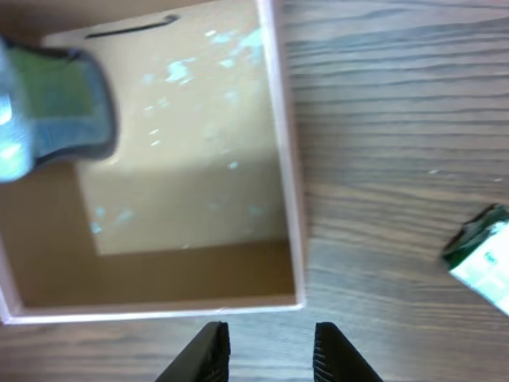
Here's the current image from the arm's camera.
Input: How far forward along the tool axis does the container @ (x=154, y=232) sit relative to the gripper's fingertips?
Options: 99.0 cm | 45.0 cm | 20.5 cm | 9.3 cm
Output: 20.5 cm
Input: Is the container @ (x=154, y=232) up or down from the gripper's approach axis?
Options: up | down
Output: down
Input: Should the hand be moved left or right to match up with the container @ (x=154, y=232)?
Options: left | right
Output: left
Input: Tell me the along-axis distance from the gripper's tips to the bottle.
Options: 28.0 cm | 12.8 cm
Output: 12.8 cm
